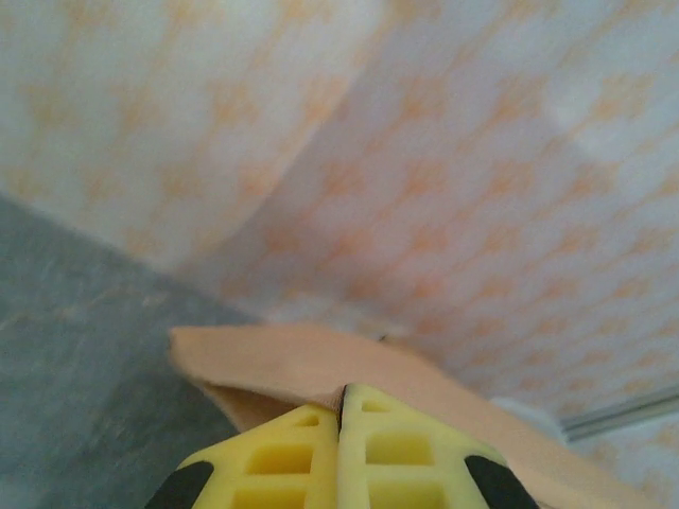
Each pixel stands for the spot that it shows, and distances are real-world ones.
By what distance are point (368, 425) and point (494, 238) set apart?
492 mm

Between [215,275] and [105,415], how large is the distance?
8.64 inches

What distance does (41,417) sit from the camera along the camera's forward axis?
412mm

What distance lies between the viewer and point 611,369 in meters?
0.73

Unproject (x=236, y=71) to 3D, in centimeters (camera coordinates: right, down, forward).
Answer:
(-9.2, -17.2, 38.7)

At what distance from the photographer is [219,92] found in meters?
0.40

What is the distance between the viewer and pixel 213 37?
36.7cm

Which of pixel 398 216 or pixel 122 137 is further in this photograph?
pixel 398 216

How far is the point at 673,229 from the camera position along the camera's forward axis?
19.74 inches

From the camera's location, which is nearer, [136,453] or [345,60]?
[345,60]

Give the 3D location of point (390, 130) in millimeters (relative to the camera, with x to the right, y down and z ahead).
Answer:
(58, -127, 425)

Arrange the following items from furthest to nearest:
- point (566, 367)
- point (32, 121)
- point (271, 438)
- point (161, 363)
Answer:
1. point (566, 367)
2. point (161, 363)
3. point (32, 121)
4. point (271, 438)

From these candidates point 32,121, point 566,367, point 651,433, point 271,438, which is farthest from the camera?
point 651,433

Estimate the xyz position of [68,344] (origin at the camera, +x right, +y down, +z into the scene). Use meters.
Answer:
(-0.297, 0.099, 0.461)

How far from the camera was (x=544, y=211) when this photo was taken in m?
0.49

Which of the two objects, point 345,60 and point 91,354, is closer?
point 345,60

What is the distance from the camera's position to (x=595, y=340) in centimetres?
67.5

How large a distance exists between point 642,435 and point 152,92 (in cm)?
99.7

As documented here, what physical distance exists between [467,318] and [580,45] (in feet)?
1.31

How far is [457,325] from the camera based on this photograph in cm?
65.9

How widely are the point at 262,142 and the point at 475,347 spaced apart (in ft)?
1.61

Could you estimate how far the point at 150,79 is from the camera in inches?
15.56

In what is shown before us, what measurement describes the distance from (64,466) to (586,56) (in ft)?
2.03
